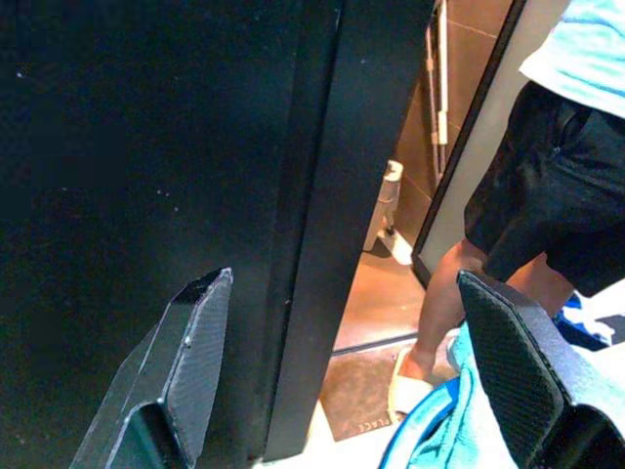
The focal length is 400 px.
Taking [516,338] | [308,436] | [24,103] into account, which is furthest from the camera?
[308,436]

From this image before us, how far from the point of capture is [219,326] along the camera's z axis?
0.327 ft

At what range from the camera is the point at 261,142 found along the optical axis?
0.364 metres

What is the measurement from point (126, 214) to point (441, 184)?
1.033 m

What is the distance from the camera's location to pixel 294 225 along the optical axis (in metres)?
0.451

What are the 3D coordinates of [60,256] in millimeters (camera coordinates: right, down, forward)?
(-232, 25, 363)

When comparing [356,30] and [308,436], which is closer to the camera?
[356,30]

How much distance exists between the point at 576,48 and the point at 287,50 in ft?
1.459

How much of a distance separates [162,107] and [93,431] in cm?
29.3

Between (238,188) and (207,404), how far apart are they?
31.2 centimetres

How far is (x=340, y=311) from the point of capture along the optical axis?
582mm

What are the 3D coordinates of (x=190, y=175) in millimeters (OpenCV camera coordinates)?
(-109, -49, 359)

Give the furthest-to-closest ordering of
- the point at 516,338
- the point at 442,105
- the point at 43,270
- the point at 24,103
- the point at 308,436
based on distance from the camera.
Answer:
1. the point at 442,105
2. the point at 308,436
3. the point at 43,270
4. the point at 24,103
5. the point at 516,338

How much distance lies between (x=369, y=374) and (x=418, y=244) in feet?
1.659

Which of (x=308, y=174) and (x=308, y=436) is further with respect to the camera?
(x=308, y=436)

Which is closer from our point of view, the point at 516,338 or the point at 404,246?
the point at 516,338

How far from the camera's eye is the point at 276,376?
2.100 feet

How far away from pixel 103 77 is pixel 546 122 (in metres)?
0.569

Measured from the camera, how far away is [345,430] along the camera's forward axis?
899mm

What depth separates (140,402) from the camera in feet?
0.217

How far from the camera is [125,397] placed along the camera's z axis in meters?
0.067

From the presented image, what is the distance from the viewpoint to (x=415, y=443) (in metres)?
0.229

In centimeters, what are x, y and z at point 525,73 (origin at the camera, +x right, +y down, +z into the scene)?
(32.2, -23.4, 59.1)
